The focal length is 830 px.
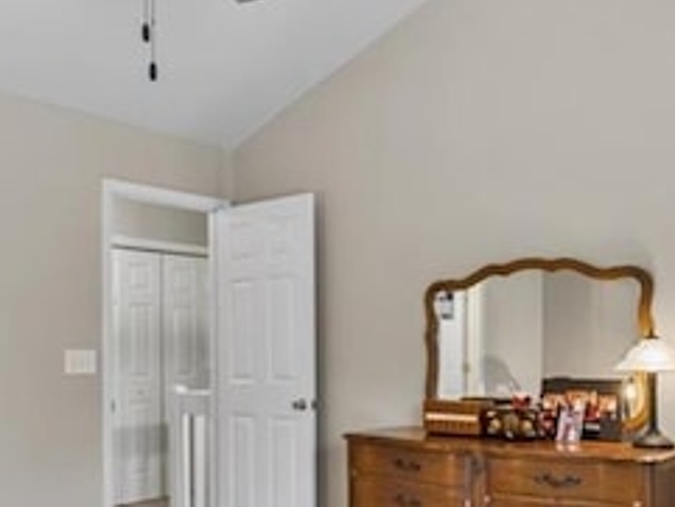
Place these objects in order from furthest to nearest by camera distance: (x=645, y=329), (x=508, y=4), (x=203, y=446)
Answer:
(x=203, y=446), (x=508, y=4), (x=645, y=329)

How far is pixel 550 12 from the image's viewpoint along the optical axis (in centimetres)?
374

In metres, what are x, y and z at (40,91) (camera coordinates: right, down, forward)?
(-1.43, -0.76, 4.07)

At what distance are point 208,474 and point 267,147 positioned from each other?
206 cm

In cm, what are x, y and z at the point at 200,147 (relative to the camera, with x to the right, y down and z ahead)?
(-80, -60, 489)

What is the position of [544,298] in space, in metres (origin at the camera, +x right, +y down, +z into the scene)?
(0.91, 0.21, 3.64)

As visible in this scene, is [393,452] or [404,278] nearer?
[393,452]

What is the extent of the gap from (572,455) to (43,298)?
2610mm

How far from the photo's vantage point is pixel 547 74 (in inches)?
147

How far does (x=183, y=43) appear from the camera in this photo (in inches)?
158

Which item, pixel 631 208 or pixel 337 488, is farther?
pixel 337 488

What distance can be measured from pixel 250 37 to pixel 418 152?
983 mm

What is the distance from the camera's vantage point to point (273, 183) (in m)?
4.81

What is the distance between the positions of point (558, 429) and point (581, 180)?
1.07 meters

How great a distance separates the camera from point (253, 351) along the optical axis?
4657mm

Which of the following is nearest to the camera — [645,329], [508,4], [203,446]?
[645,329]

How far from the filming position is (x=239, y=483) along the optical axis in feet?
15.3

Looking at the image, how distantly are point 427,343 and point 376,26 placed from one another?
5.30ft

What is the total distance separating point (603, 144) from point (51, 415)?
2.88 m

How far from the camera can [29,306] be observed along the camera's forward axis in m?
4.00

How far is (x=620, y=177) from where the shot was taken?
3.48 metres

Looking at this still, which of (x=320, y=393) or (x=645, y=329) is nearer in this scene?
(x=645, y=329)

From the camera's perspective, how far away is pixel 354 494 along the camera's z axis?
11.9 ft
